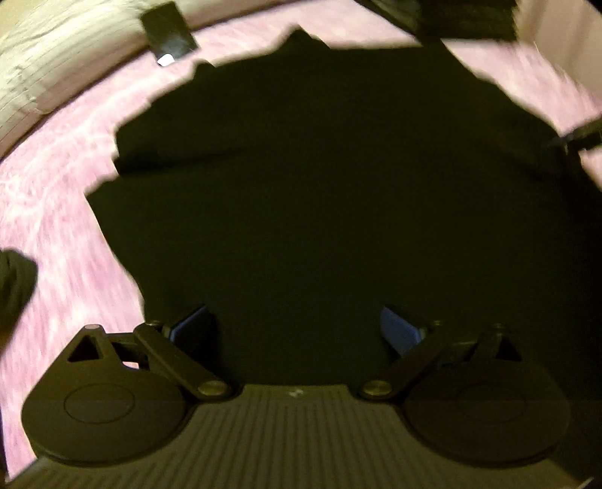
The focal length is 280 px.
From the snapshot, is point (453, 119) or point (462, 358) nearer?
point (462, 358)

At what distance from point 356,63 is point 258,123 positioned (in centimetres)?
15.6

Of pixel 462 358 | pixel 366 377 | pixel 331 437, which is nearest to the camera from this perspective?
pixel 331 437

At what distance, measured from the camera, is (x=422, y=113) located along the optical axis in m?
0.229

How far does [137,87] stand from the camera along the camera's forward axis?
12.35 inches

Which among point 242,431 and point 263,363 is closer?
point 242,431

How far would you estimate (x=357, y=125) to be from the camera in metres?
0.222

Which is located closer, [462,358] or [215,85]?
[462,358]

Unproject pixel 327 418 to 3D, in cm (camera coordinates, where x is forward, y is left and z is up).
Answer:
(5.2, -0.6, -3.9)

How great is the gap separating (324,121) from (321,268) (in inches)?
5.33

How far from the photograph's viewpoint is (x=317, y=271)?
0.528 ft

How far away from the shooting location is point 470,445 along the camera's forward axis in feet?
0.116

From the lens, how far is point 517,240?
6.34 inches

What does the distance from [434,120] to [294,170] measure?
5.74 inches

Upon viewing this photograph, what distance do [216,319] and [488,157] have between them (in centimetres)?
25.0

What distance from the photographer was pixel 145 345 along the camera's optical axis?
77 mm

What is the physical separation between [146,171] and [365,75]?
0.245 meters

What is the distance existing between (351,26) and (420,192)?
40.1cm

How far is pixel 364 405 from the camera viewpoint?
5.6 centimetres

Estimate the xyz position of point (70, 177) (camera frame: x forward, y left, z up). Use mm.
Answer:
(237, 267, 73)

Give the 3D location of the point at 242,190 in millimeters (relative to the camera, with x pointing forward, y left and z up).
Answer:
(192, 40, 35)

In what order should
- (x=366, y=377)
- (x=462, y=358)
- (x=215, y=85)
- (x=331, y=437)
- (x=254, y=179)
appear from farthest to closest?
(x=215, y=85), (x=254, y=179), (x=366, y=377), (x=462, y=358), (x=331, y=437)

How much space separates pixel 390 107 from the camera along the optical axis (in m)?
0.234
